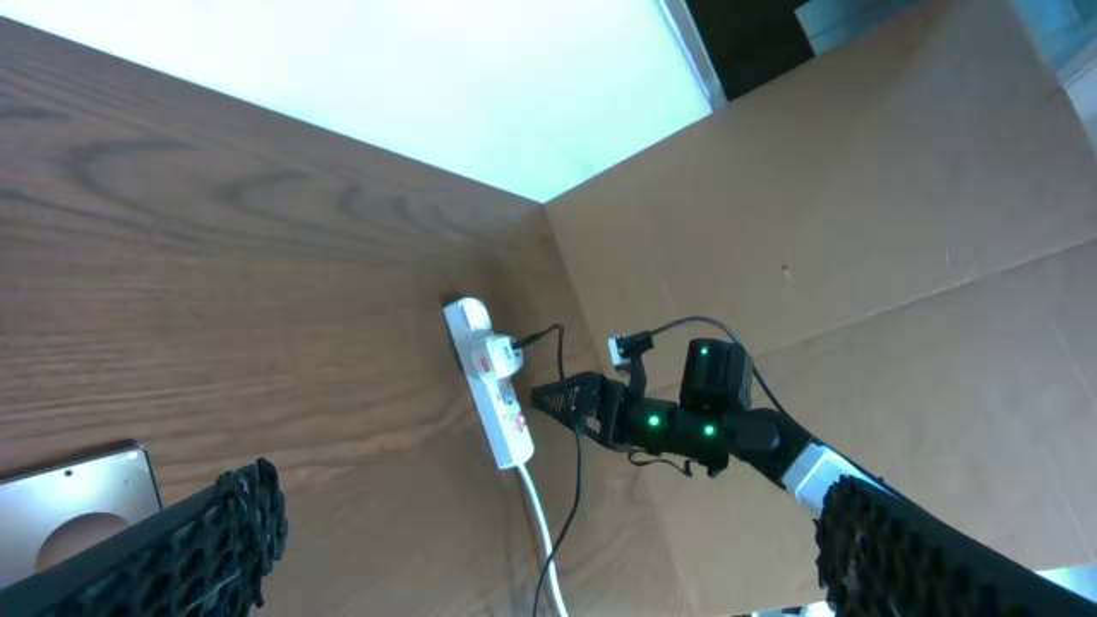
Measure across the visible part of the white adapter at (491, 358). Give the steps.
Actual span ≈ 20.4 cm
Opposite edges: (470, 298), (527, 459)
Apparent span = sqrt((527 - 470)^2 + (459 - 298)^2) = 171 px
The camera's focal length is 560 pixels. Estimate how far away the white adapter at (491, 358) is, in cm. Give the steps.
Depth = focal length * actual span / apparent span = 560 * 20.4 / 171 = 66.8 cm
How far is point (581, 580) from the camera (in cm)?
71.1
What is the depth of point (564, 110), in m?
0.752
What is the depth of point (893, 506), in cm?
7.9
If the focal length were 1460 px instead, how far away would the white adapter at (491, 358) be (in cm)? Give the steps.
Depth = focal length * actual span / apparent span = 1460 * 20.4 / 171 = 174.2 cm
